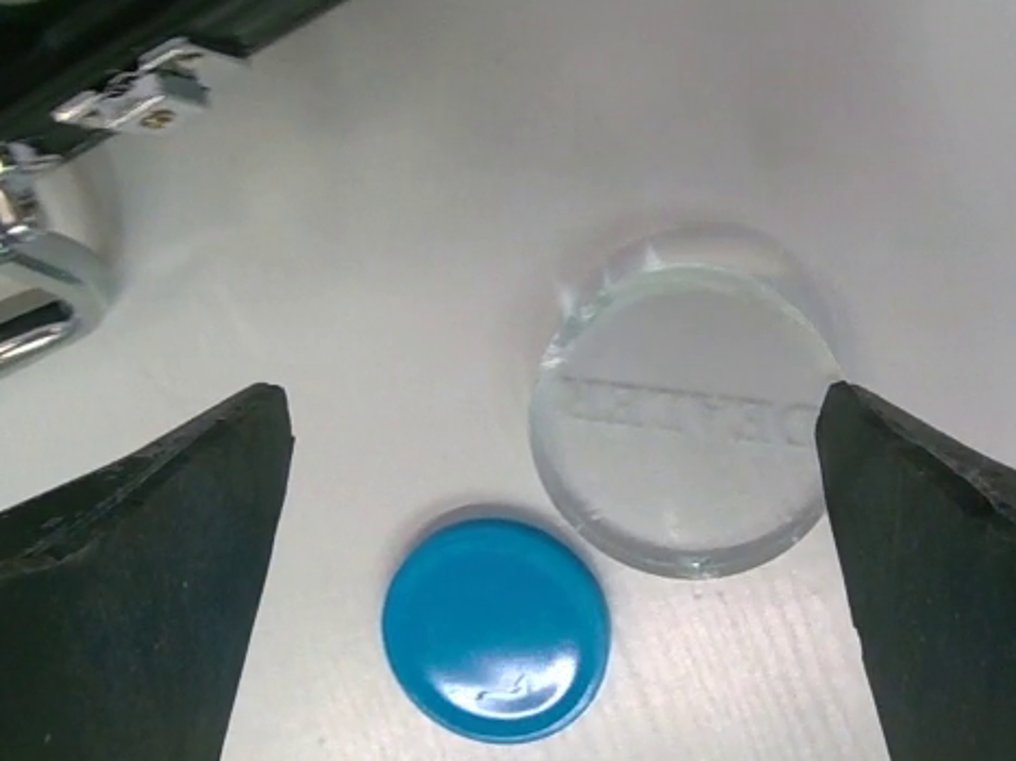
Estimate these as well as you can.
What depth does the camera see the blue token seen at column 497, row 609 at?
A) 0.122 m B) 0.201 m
B) 0.201 m
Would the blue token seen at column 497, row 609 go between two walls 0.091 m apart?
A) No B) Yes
B) Yes
